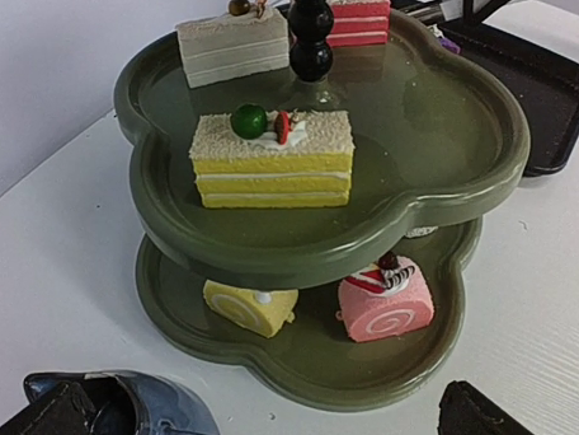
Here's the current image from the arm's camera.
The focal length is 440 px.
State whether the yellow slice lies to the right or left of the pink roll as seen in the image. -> left
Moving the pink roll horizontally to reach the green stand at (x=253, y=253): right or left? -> left
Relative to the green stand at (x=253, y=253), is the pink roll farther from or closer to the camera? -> farther
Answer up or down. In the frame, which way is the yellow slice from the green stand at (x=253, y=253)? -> up
